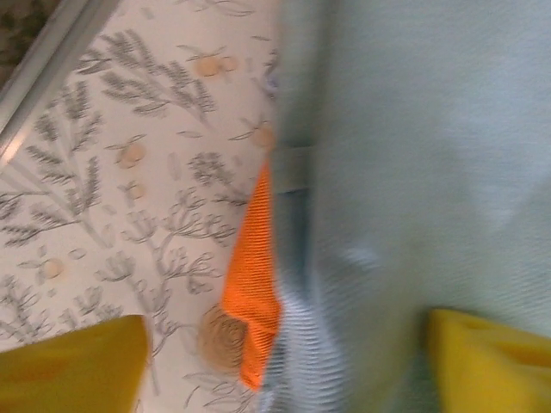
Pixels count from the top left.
Determine the distance from point (110, 237) to point (240, 111). Use metres.
Answer: Estimated: 0.093 m.
Depth reading at point (87, 233) in metres?
Answer: Its depth is about 0.166 m.
how far away is point (378, 257) from the camera in this shot
Use metres.
Answer: About 0.082 m.
